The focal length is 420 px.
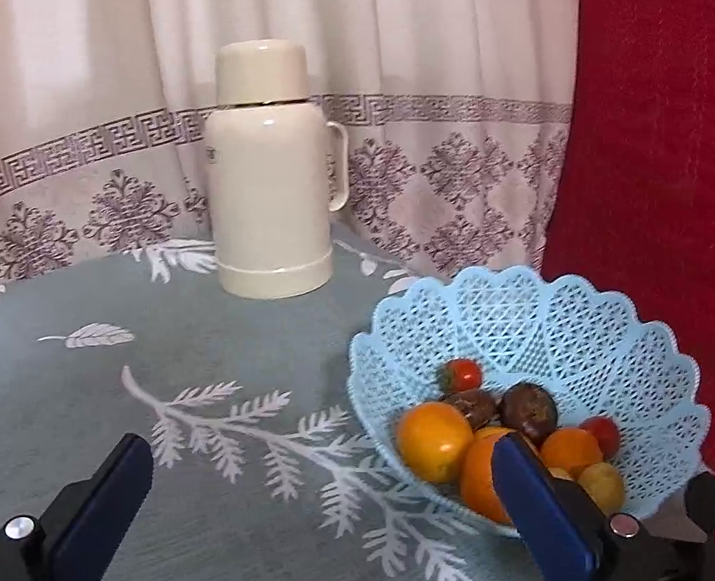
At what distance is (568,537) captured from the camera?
6.6 centimetres

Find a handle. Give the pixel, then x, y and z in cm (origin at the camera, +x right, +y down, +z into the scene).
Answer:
(343, 169), at (-1.5, -13.4, 45.8)

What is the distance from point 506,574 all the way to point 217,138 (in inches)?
15.16

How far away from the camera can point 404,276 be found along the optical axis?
0.42 metres

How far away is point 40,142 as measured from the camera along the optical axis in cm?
43.3

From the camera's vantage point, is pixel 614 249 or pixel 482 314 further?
pixel 614 249

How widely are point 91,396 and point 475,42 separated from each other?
81.4cm

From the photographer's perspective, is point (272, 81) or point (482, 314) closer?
point (482, 314)

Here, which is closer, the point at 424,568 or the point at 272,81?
the point at 424,568

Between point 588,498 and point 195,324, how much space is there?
1.115 feet

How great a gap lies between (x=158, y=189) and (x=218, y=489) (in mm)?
459

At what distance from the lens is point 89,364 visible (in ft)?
0.95

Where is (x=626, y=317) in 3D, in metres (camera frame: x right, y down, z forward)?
(0.193, 0.016, 0.259)

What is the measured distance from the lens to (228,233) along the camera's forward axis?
0.39 m

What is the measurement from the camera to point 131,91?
1.519 feet

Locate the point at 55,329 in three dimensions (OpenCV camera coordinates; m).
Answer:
(-0.292, 0.033, 0.334)

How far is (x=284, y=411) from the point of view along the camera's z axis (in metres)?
0.26

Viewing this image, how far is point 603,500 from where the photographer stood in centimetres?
14.6
